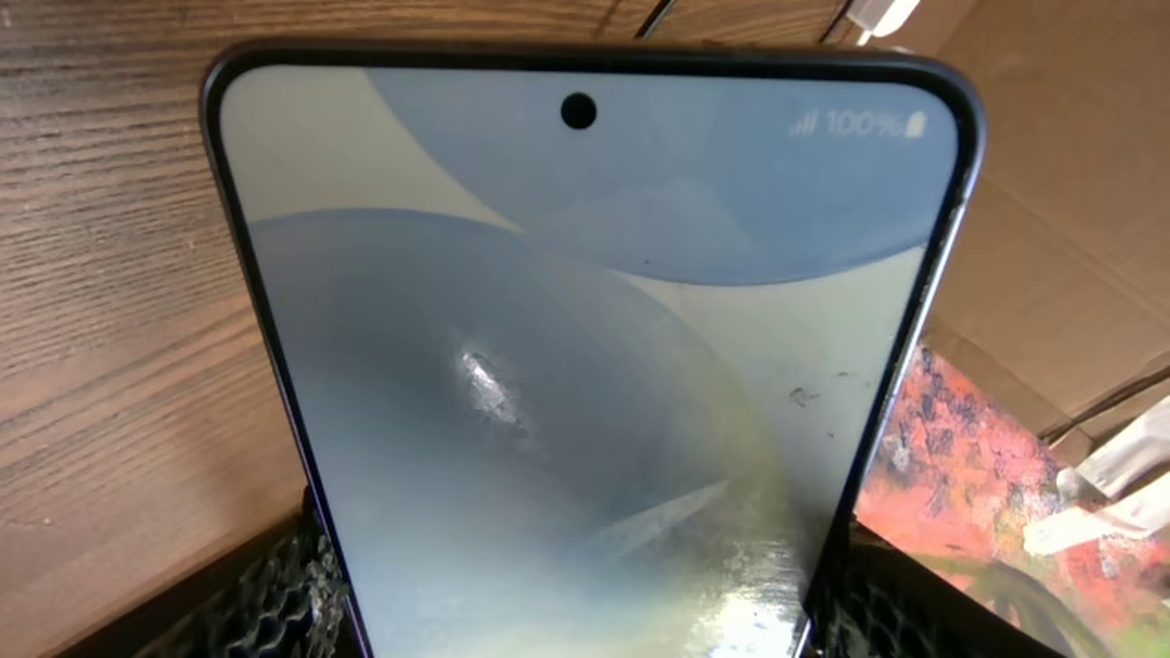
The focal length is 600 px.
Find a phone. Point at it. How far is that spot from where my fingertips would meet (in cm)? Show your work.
Where the fingertips would meet: pixel (580, 540), depth ≈ 9.5 cm
Phone: pixel (595, 245), depth ≈ 6.1 cm
Ahead = object depth − fingertip depth = 6.1 − 9.5 = -3.4 cm
Right of the fingertips ≈ 0.2 cm
Down from the fingertips ≈ -4.2 cm
Total distance = √(ahead² + right² + down²) = √((-3.4)² + 0.2² + (-4.2)²) = 5.4 cm
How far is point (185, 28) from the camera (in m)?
0.127
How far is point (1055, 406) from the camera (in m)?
0.774
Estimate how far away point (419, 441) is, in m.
0.075
